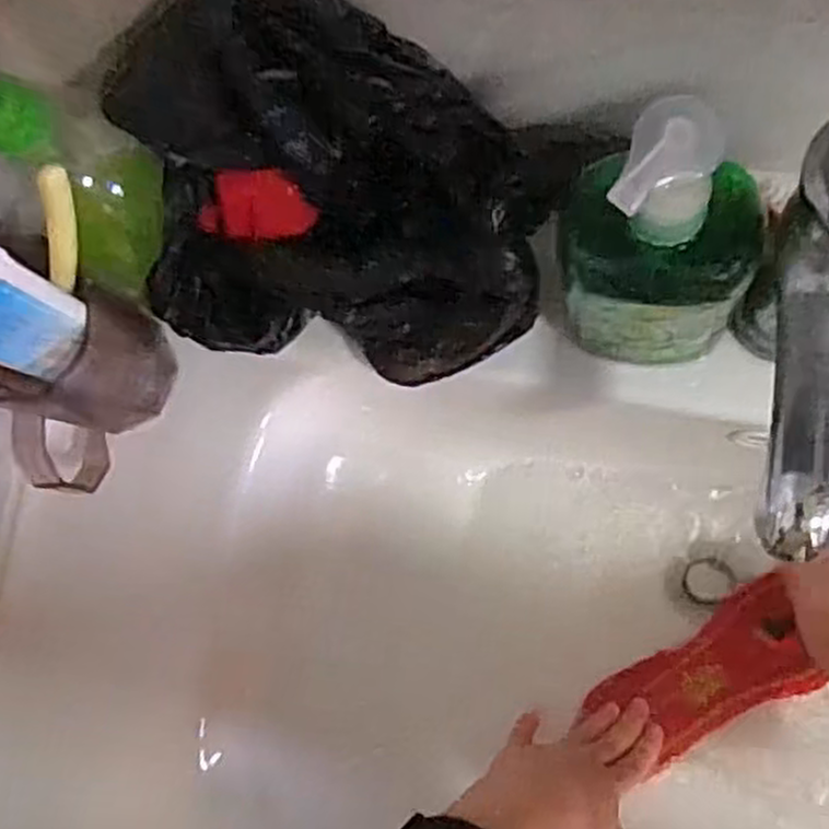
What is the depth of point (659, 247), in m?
0.324
